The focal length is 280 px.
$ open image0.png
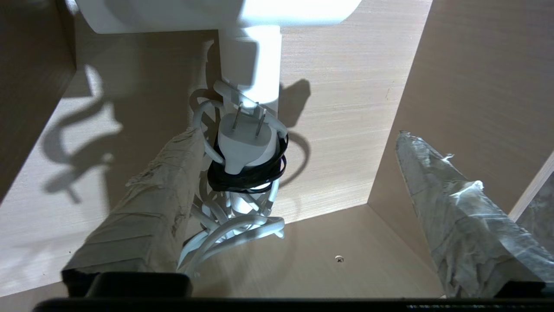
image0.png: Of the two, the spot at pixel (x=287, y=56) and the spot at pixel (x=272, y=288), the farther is the spot at pixel (x=272, y=288).
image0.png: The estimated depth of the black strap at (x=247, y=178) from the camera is 18.0 cm.
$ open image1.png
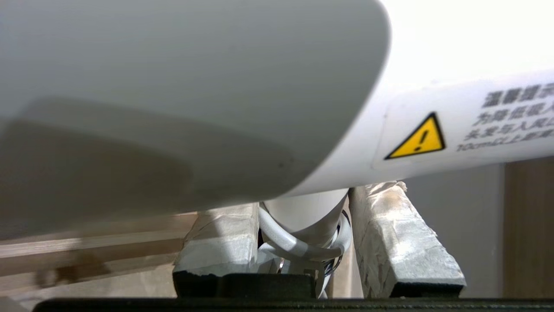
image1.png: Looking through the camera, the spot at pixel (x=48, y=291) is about 33.7 cm away.
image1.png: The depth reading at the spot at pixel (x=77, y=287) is 35.9 cm.
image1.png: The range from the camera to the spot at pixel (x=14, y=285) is 32.5 cm.
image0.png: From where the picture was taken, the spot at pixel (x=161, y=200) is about 8.1 cm away.
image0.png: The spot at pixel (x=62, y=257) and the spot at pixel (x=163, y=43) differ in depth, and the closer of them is the spot at pixel (x=163, y=43).
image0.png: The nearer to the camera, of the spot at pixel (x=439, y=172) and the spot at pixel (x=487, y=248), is the spot at pixel (x=487, y=248).
